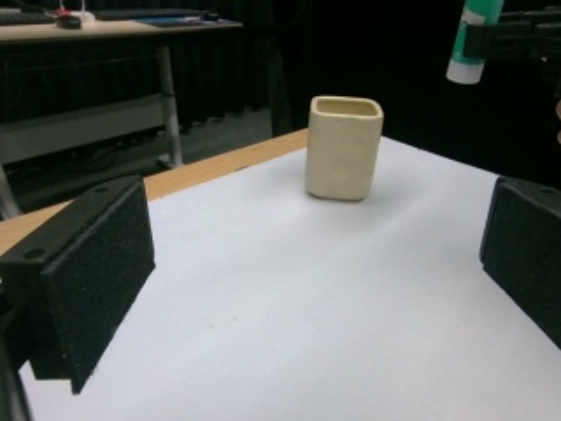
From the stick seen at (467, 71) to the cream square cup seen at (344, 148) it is 16.5 cm.
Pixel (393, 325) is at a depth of 30.2 cm.
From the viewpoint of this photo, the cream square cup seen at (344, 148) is 42.8 cm away.
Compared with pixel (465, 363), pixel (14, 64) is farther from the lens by 141.5 cm.
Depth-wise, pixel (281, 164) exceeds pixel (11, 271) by 49.7 cm.
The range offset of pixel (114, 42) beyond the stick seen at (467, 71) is 79.3 cm.
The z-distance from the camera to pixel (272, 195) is 47.8 cm.
